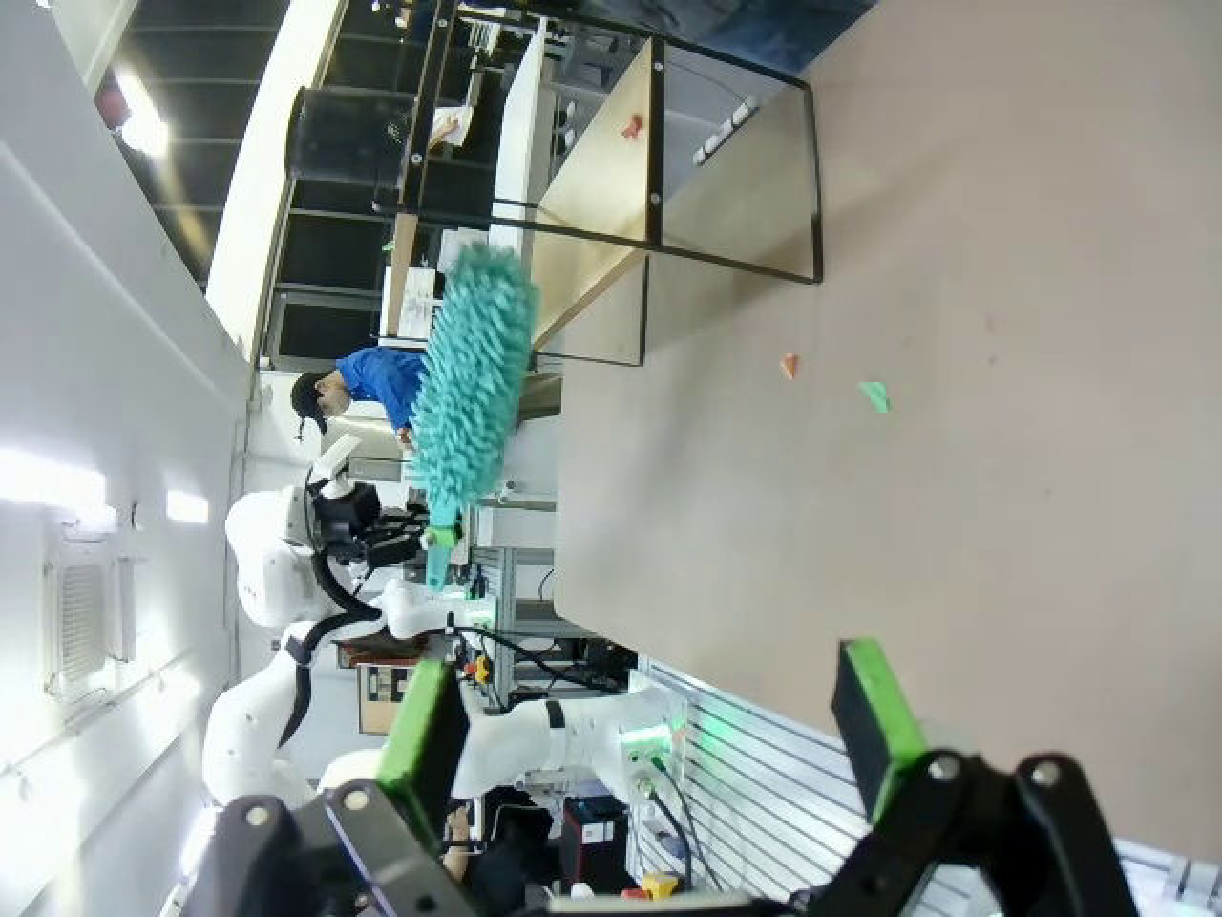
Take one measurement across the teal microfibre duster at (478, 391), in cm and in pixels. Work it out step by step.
Physical size ≈ 9.9 cm
Endpoints: (424, 378), (519, 401)
Size in the image = √((519 − 424)² + (401 − 378)²) = 98 px
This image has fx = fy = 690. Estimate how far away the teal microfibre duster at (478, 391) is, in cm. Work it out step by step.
Distance from the camera = focal length × physical size ÷ size in the image = 690 × 9.9 ÷ 98 = 69.7 cm
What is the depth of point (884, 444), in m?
0.46
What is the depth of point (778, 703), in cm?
56.4
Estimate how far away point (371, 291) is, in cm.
501.7
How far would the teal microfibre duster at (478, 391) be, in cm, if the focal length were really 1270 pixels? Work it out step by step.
Distance from the camera = focal length × physical size ÷ size in the image = 1270 × 9.9 ÷ 98 = 128.3 cm
